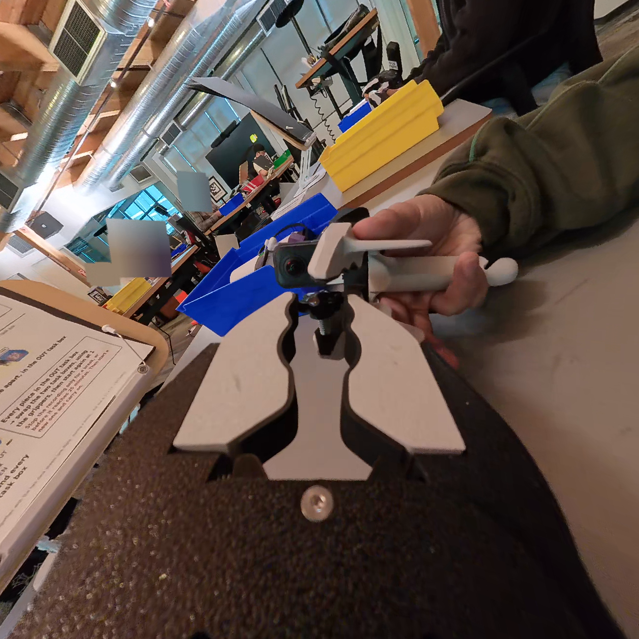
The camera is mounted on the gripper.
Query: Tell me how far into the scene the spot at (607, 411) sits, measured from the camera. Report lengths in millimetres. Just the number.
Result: 143
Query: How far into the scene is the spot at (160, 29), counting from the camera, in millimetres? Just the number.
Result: 4291
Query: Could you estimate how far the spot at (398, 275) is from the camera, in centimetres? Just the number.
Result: 19.1
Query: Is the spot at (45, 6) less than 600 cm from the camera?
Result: Yes.
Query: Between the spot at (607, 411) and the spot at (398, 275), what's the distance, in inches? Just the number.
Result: 5.3
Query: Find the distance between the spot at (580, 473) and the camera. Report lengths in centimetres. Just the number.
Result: 13.3
